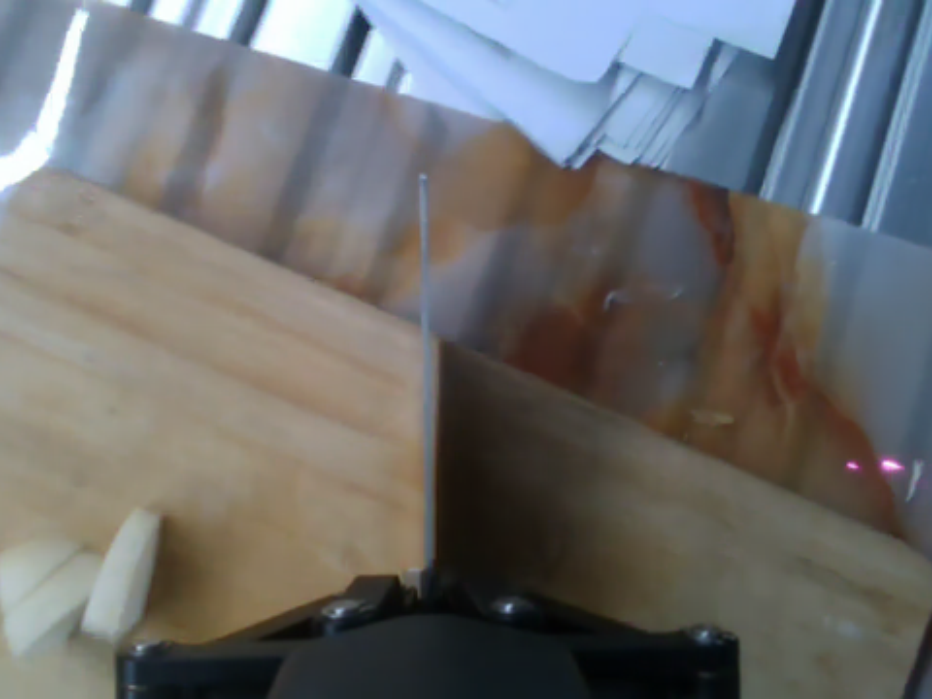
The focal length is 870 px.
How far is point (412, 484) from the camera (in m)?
0.286
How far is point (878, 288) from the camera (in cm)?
31.9
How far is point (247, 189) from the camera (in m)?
0.317
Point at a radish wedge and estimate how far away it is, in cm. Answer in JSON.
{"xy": [121, 589], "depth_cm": 25.6}
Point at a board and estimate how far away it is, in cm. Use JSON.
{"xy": [597, 513], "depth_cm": 28.7}
